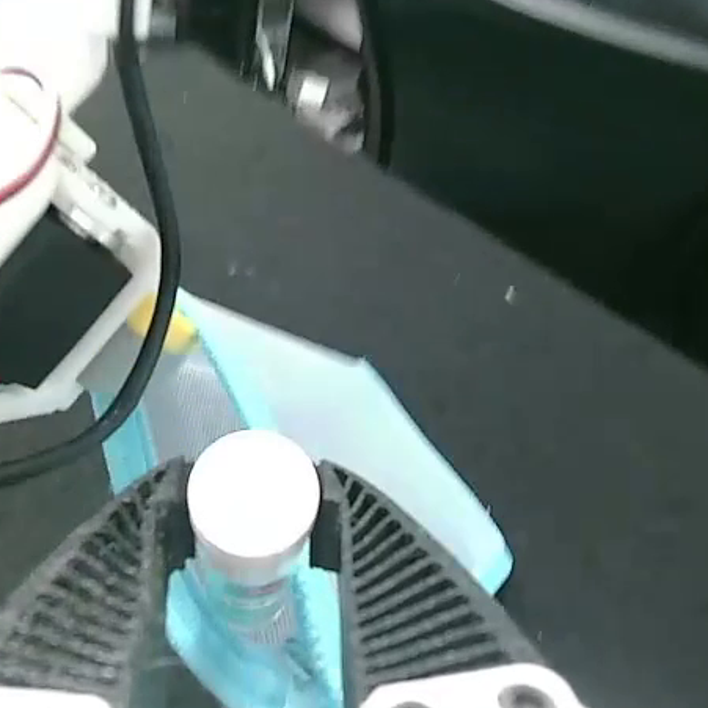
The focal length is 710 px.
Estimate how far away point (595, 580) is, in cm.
31.8
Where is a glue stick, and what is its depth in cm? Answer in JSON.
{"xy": [251, 484], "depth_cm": 11.7}
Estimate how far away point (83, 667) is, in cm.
8.1
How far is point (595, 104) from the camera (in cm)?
54.5
